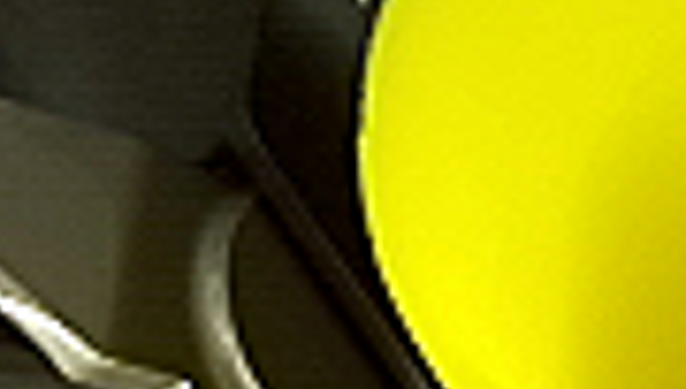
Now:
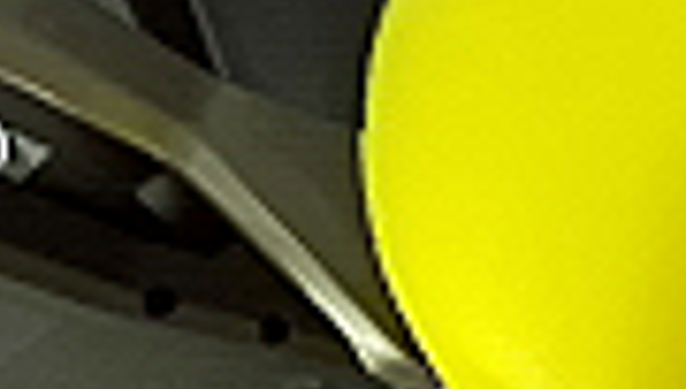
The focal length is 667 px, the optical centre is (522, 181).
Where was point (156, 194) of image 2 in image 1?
out of view
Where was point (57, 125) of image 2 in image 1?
out of view
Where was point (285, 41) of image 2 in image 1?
[43, 29]
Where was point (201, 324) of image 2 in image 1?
out of view
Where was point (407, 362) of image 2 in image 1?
[115, 364]
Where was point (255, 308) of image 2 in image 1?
out of view
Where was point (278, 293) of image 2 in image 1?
out of view
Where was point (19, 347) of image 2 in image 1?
out of view
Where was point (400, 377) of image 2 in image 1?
[111, 382]
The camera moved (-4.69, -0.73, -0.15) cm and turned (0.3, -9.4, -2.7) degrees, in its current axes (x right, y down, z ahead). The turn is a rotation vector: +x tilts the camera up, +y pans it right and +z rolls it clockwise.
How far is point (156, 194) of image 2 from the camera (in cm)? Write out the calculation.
Match in image 1: out of view, so can't triangulate
Depth ≈ 18.9 cm
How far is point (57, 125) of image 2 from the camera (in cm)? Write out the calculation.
Match in image 1: out of view, so can't triangulate
Depth ≈ 17.0 cm
